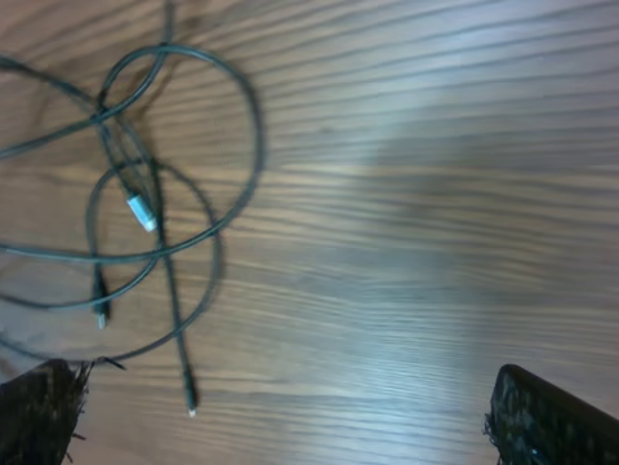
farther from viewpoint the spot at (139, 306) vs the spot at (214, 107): spot at (139, 306)
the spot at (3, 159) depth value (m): 0.352
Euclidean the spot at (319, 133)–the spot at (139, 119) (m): 0.136
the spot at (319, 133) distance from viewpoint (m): 0.263
